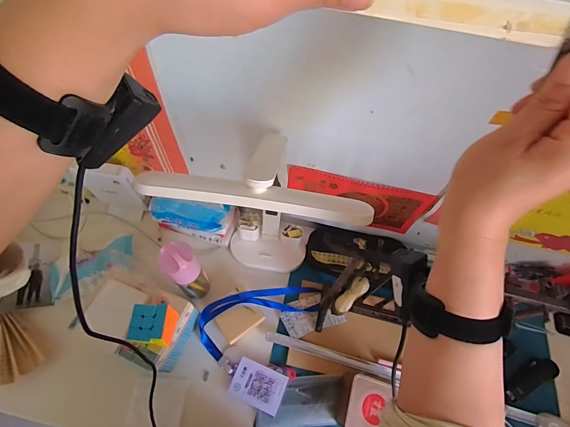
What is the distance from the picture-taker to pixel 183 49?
0.412 meters

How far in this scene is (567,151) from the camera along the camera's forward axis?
0.186 metres

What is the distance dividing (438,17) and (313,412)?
628mm

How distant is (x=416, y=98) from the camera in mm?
417

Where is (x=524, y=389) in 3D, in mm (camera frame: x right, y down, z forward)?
(444, 326, 576)

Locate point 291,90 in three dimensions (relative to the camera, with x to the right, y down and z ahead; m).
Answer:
(0.010, -0.172, 0.436)

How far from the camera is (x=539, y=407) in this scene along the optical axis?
598mm

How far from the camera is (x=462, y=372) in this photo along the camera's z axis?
0.825ft

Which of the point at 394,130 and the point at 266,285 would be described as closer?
the point at 394,130

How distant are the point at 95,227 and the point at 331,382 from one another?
0.625 m

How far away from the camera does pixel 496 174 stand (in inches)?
8.18

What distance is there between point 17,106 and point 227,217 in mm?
542

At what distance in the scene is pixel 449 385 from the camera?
253 mm

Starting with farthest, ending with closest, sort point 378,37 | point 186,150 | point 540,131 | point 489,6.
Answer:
point 186,150 > point 378,37 > point 540,131 > point 489,6

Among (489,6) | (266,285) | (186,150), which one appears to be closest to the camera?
(489,6)

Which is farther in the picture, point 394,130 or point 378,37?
point 394,130

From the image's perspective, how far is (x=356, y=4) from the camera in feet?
0.580

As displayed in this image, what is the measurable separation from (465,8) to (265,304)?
56.7cm

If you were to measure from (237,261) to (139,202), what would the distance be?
258 millimetres

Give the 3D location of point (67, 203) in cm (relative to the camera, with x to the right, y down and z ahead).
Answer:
(-49.8, -2.3, 71.2)

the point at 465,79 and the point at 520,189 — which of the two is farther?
the point at 465,79

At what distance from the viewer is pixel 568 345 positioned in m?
0.642

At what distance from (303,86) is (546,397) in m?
0.737
